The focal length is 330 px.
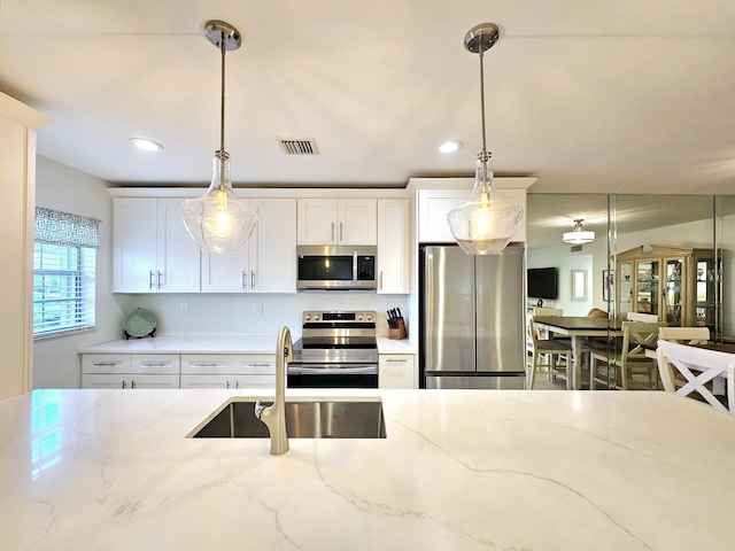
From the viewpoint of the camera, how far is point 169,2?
3.47 ft

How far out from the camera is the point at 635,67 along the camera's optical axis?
4.42ft

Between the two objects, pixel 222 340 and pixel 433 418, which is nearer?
pixel 433 418

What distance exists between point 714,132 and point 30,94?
11.8 feet

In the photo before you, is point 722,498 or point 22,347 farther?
point 22,347

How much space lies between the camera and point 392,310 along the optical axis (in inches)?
127

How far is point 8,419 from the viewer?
115 centimetres

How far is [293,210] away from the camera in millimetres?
2973

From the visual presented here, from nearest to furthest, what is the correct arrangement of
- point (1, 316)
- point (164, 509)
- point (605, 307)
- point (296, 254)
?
point (164, 509)
point (1, 316)
point (296, 254)
point (605, 307)

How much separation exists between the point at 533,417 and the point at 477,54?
1.38 m

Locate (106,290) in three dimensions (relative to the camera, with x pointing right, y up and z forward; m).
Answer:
(-2.29, -0.14, 2.91)

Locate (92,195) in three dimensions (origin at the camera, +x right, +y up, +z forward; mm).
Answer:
(-2289, 664, 2762)

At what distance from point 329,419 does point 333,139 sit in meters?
1.58

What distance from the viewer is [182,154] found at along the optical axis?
7.57 ft

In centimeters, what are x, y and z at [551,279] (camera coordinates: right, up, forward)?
(202, -4, 364)

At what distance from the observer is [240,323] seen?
10.8 ft

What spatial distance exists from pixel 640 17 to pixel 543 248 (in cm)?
259

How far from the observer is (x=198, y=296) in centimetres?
328

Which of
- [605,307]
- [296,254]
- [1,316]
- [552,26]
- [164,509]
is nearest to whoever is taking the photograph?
[164,509]

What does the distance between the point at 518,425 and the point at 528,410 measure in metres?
0.16

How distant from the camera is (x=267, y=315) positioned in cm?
331

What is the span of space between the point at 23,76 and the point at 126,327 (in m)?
2.26
